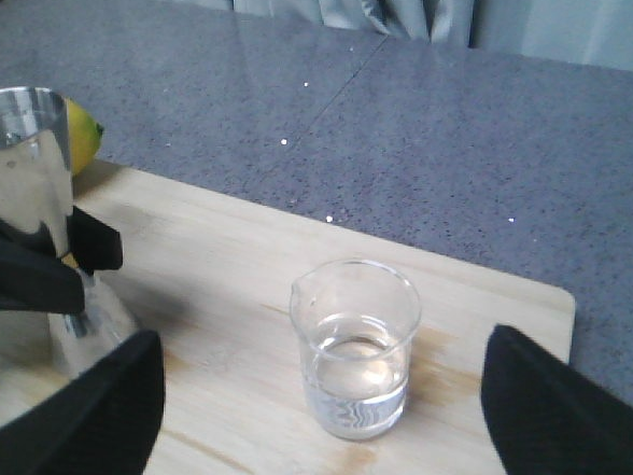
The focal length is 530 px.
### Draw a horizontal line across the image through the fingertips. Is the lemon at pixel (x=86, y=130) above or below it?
above

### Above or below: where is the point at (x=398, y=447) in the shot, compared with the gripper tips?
below

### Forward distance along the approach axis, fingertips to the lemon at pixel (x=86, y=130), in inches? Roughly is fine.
10 in

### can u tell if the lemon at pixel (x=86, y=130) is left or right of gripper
left

